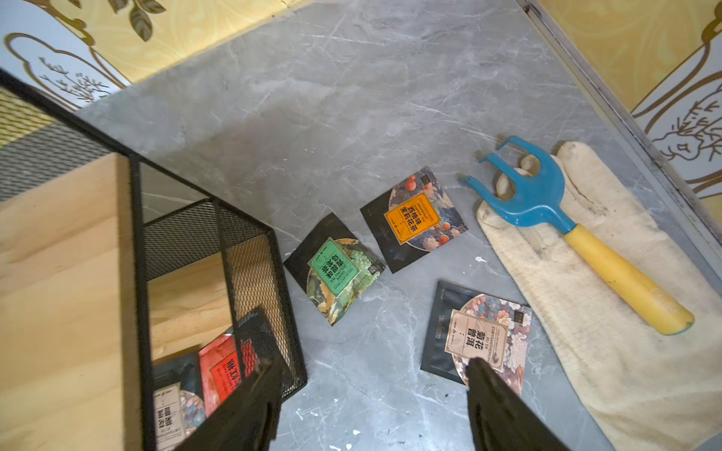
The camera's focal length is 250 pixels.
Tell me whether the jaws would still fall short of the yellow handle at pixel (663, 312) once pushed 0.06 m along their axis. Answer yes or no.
yes
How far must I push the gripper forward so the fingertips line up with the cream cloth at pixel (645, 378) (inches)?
Around 3.1 in forward.
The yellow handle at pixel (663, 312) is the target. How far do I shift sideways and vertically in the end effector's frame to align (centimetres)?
Move 23.3 cm right and 5.9 cm down.
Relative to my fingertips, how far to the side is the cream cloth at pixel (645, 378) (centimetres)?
23.2 cm right, more or less.
